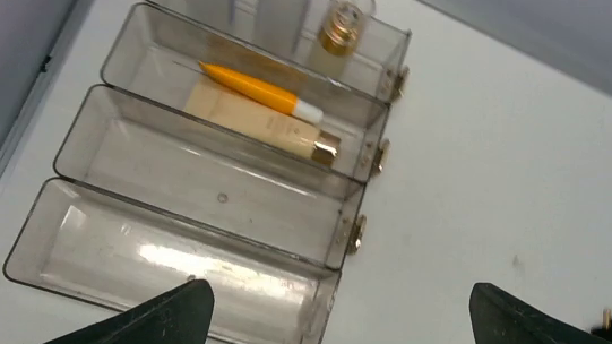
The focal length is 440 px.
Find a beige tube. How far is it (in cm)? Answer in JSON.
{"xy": [259, 125], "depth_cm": 39.7}
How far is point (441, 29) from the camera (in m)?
0.509
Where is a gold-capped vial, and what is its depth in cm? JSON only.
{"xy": [343, 19], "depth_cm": 35.5}
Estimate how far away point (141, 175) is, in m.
0.385
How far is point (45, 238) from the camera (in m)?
0.355
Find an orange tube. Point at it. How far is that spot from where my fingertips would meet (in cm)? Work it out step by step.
Where the fingertips would meet: at (341, 289), depth ≈ 14.9 cm
Orange tube: at (256, 85), depth ≈ 39.5 cm
Ahead = object depth - fingertip depth = 39.5 - 14.9 = 24.6 cm
Right of the fingertips ≈ -8.5 cm
Down from the fingertips ≈ -15.5 cm
Distance = √(ahead² + right² + down²) = √(24.6² + (-8.5)² + (-15.5)²) = 30.3 cm
